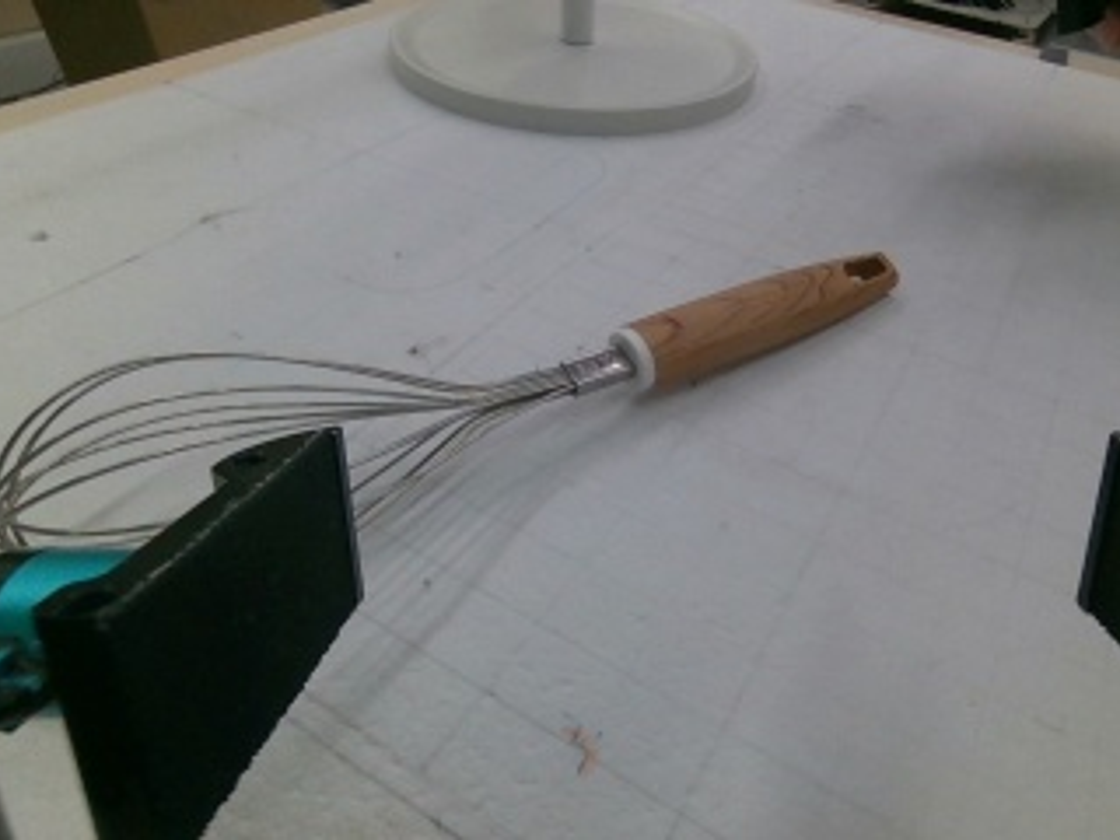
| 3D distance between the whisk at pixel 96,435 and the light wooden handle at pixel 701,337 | 7 inches |
